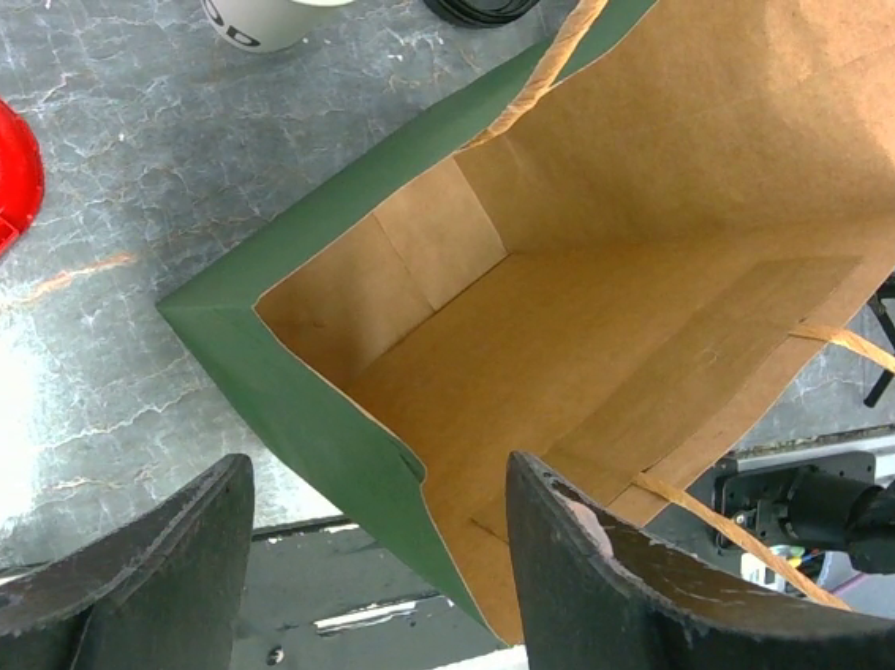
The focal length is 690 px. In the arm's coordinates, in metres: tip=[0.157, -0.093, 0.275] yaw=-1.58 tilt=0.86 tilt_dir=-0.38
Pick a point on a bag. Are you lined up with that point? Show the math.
Bag: pixel (535, 293)
Where the gripper would land, going straight down: (207, 374)
Error right in the image ≈ 0.164 m
Error up in the image ≈ 0.044 m
Image right, in the arm's axes = (cos(yaw), sin(yaw)) = (cos(-1.58), sin(-1.58)) = (-0.009, -1.000)
Image up, in the arm's axes = (-sin(yaw), cos(yaw)) = (1.000, -0.009)
Move = error right * image right + error up * image up = 0.164 * (-0.009, -1.000) + 0.044 * (1.000, -0.009) = (0.043, -0.164) m
New position = tip + move = (0.157, -0.093) + (0.043, -0.164) = (0.200, -0.257) m
Distance to move = sqrt(0.043^2 + (-0.164)^2) = 0.170 m
Lined up (within 0.02 m)? 0.170 >= 0.02, so no
